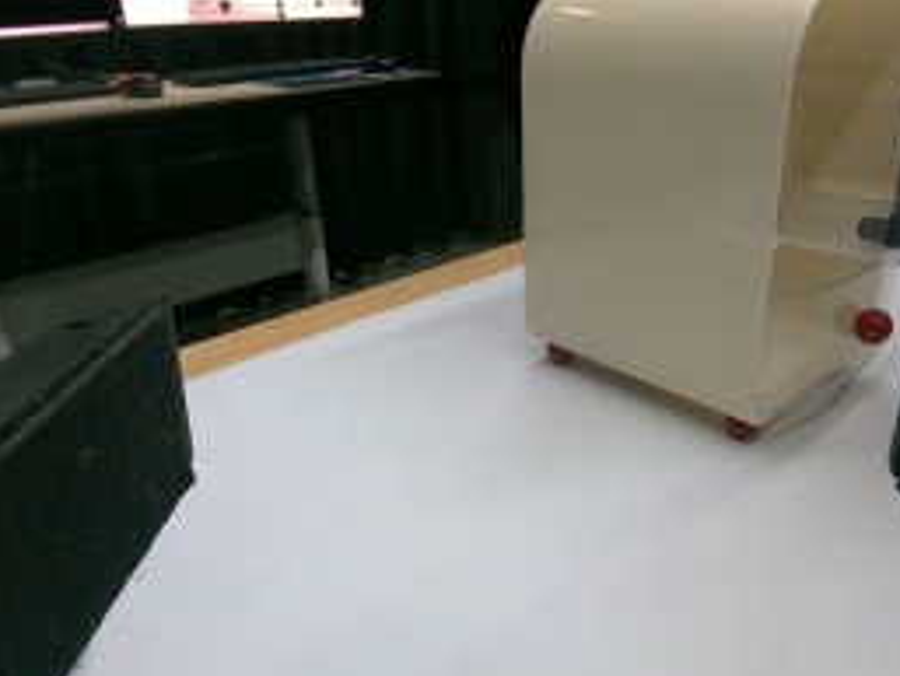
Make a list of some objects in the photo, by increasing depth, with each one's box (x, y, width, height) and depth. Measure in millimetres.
computer mouse: [116, 74, 49, 24]; 1344 mm
black keyboard: [168, 56, 193, 32]; 1662 mm

